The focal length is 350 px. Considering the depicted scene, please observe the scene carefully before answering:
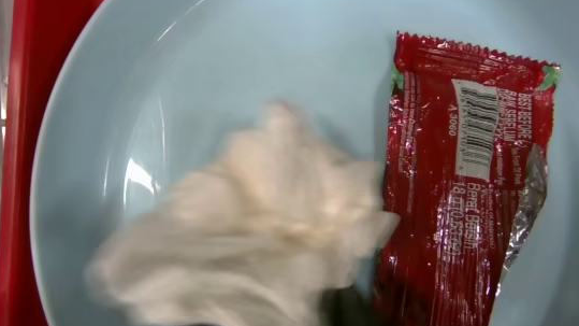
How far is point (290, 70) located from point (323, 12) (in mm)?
23

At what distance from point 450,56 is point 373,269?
0.075m

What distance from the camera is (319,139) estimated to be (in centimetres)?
11.6

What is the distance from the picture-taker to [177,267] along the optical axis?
0.089 meters

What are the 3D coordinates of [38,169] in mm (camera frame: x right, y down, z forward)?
(-68, 2, 94)

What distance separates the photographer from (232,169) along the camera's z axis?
0.102 m

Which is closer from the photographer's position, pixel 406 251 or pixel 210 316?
pixel 210 316

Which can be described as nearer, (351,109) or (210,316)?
(210,316)

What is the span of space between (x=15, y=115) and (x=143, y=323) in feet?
0.238

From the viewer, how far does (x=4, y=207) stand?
0.317 feet

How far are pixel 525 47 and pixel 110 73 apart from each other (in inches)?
5.41

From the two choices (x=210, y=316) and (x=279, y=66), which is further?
(x=279, y=66)

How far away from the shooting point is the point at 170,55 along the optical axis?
116 mm

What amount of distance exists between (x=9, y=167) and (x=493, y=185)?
14.3cm

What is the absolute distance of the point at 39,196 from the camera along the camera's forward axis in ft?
0.310

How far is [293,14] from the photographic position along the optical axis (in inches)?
4.70

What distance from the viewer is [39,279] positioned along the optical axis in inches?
3.66

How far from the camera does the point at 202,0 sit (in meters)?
0.114

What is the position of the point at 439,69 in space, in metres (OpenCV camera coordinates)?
(0.049, -0.031, 0.114)

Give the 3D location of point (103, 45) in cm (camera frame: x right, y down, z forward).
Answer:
(-5.3, -3.4, 10.0)

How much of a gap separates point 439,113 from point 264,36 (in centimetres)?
6.3
